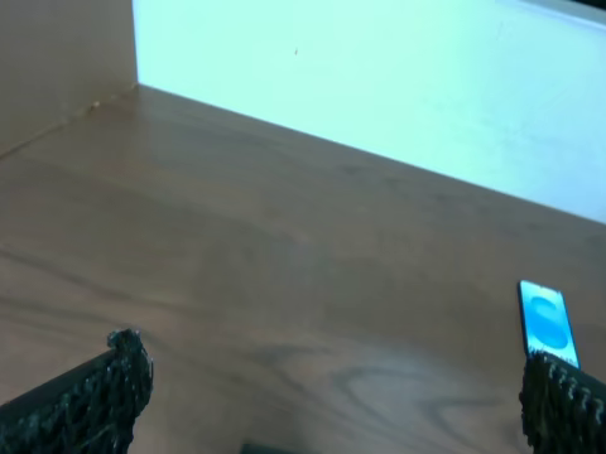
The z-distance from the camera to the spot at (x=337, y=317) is 546 millimetres.
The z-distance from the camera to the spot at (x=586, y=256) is 749 millimetres.
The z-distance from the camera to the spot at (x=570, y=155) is 800 millimetres.
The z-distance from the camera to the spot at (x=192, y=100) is 959 millimetres.
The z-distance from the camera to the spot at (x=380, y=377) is 486 millimetres.
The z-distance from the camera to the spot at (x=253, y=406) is 439 millimetres.
